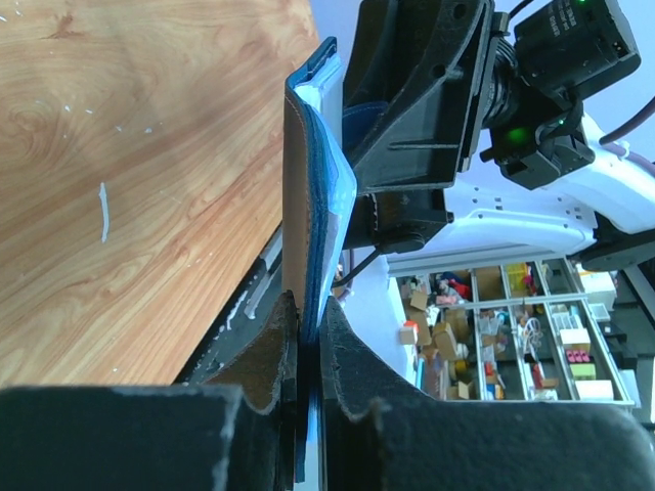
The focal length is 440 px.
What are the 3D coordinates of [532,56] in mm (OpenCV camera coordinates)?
(133, -123, 290)

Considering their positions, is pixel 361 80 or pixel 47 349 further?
pixel 361 80

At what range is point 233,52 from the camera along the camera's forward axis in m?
0.411

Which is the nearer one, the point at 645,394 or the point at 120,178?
the point at 120,178

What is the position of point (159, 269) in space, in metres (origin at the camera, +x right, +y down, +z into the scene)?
(-0.106, 0.015, 0.275)

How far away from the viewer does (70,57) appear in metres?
0.232

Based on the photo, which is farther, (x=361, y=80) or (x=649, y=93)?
(x=649, y=93)

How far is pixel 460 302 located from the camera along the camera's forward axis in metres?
5.061

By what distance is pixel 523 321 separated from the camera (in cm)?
476.4

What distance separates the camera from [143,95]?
0.284 metres

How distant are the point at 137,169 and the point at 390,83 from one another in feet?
0.530

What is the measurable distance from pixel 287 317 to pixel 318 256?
0.95 inches

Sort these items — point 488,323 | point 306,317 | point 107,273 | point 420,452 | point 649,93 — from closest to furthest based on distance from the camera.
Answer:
point 420,452
point 306,317
point 107,273
point 649,93
point 488,323

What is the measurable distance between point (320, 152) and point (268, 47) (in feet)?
1.445

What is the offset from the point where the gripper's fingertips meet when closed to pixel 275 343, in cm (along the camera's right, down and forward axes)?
(-0.5, 0.3, -5.1)

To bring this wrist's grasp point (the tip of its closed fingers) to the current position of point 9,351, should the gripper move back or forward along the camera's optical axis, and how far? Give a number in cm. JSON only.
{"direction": "forward", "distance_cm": 3.3}

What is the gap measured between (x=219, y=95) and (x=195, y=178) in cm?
9.3

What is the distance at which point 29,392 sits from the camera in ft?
0.110

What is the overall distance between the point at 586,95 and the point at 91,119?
0.330 metres

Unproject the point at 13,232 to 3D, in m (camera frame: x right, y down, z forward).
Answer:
(-0.139, -0.006, 0.190)

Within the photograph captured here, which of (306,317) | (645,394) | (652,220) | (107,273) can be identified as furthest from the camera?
(645,394)

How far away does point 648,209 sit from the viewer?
18.05 inches

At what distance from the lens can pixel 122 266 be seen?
247mm

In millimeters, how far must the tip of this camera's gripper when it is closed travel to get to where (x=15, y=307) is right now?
136

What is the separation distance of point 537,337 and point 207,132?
4.918 m

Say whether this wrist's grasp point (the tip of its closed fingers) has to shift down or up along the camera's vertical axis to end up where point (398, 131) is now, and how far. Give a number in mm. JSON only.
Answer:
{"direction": "up", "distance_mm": 79}

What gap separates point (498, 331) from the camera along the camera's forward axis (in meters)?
4.806
